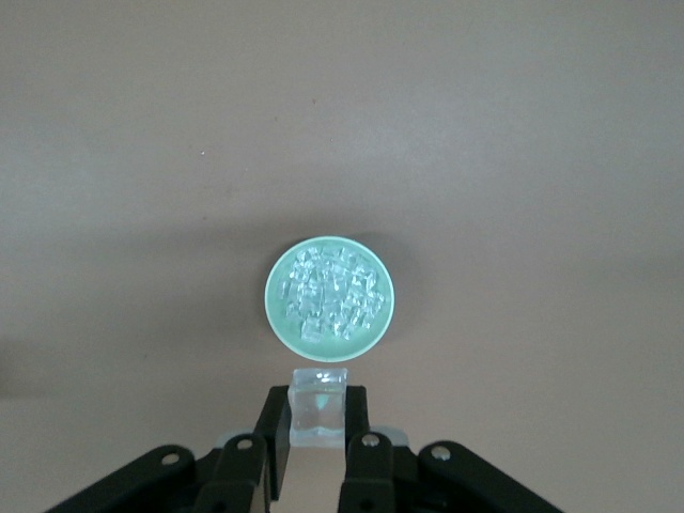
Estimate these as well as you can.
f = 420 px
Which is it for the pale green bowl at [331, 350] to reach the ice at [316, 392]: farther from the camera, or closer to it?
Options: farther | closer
closer
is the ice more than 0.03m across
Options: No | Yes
No
